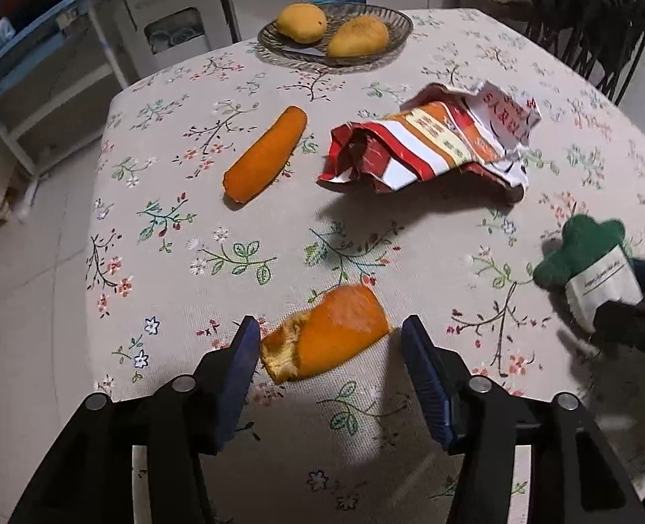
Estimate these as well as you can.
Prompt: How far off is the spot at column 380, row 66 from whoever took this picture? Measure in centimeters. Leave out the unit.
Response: 22.7

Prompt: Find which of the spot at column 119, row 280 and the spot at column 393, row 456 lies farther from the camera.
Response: spot at column 119, row 280

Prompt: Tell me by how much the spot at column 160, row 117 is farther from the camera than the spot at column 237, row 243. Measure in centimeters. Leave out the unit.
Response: 6.1

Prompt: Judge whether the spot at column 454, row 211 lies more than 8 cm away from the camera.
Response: Yes.

